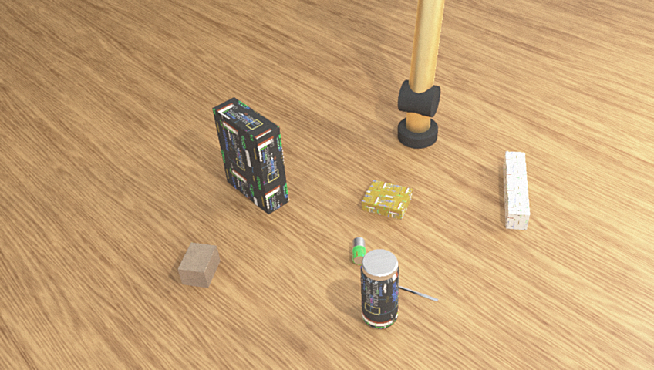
### Looking at this photo, what's the depth of the spot at pixel 239,196?
A) 2.2 m
B) 1.4 m
B)

### depth from camera for the spot at pixel 520,351
A) 0.5 m
B) 1.1 m
C) 0.8 m
B)

### Distance, the battery located at 359,250 to the spot at pixel 396,269?
A) 0.3 m
B) 0.2 m
B)

### What depth does the camera see the box located at 516,191 at?
A) 1.3 m
B) 0.7 m
A)

### Give me the depth of the spot at pixel 184,202.
A) 1.0 m
B) 1.4 m
B)

